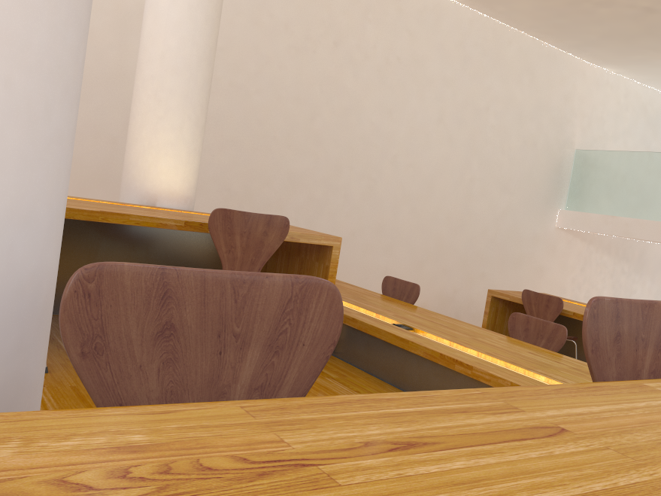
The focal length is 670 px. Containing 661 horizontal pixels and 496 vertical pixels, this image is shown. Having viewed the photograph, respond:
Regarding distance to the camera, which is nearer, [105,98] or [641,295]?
[105,98]

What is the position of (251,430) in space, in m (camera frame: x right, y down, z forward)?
(-0.07, 0.15, 0.56)

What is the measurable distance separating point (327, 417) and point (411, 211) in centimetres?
645

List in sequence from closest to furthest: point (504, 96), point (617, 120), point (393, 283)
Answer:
point (393, 283) → point (504, 96) → point (617, 120)

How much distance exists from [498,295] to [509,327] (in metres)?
1.88

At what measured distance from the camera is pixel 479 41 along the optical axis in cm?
717

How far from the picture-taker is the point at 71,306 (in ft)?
2.46

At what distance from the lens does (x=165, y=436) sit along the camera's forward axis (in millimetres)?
519

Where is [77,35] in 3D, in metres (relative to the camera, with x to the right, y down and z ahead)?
(-0.35, -0.29, 0.91)

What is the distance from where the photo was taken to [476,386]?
2.65 meters

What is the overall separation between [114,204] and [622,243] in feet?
25.6

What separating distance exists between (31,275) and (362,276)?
5.91 m

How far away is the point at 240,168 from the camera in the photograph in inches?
229

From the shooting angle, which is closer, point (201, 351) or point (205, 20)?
point (201, 351)

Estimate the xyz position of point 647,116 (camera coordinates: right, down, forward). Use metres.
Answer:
(4.31, -1.79, 9.07)

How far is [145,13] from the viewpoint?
12.1ft

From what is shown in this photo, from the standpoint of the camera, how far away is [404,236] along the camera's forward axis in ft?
22.9

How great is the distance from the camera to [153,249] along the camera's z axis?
11.9ft

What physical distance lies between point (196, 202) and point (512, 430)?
5176mm

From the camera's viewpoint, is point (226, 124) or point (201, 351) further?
point (226, 124)

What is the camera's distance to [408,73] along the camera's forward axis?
670cm

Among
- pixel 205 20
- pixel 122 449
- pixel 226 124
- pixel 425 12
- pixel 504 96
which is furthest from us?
pixel 504 96

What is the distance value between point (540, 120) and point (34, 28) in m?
7.72
